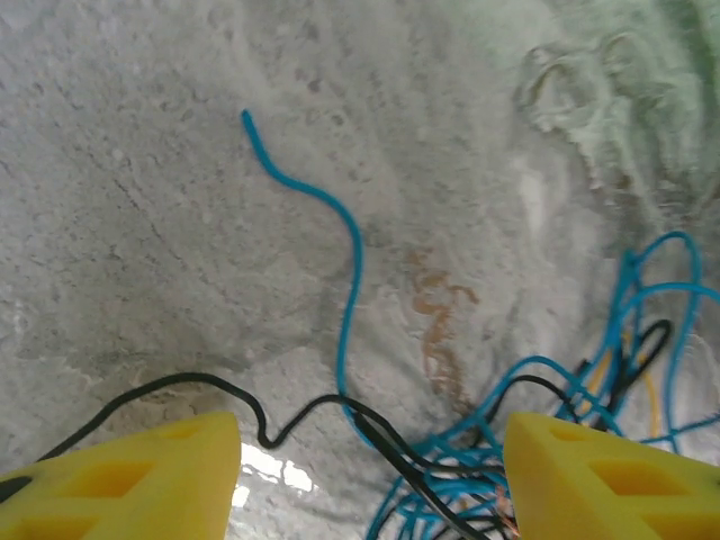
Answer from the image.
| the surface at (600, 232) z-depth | 0.14 meters. |
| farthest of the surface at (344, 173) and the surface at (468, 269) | The surface at (468, 269). |
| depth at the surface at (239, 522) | 0.11 meters. |
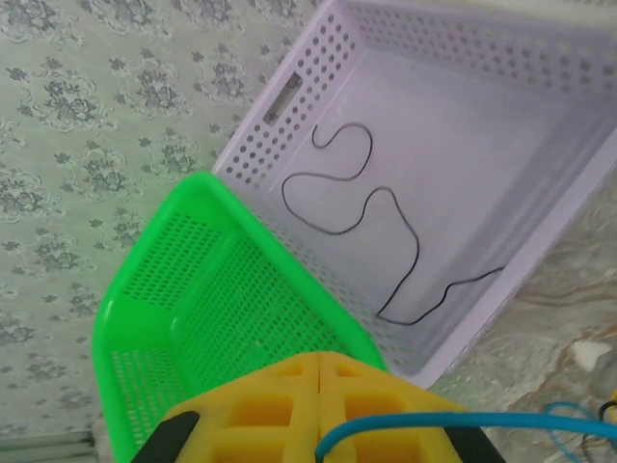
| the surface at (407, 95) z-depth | 0.41 meters. |
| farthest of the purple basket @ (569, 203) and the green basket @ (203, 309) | The green basket. |
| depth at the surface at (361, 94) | 0.45 meters. |
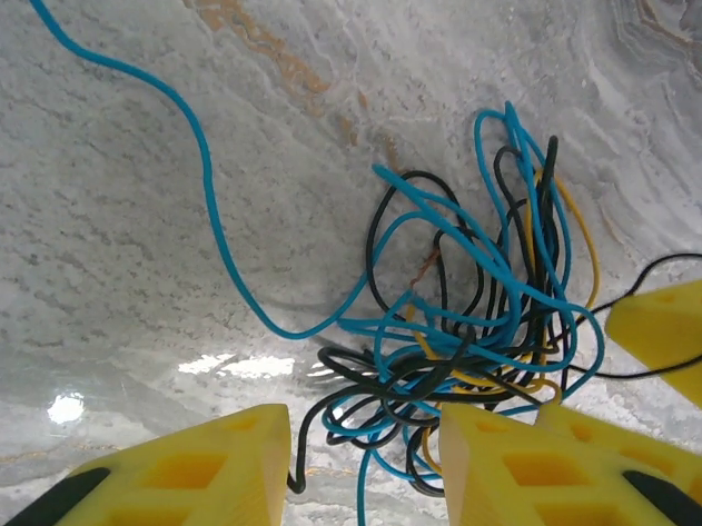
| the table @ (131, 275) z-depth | 0.11 meters. |
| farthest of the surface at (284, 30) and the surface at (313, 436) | The surface at (313, 436). |
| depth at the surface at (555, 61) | 0.15 meters. |
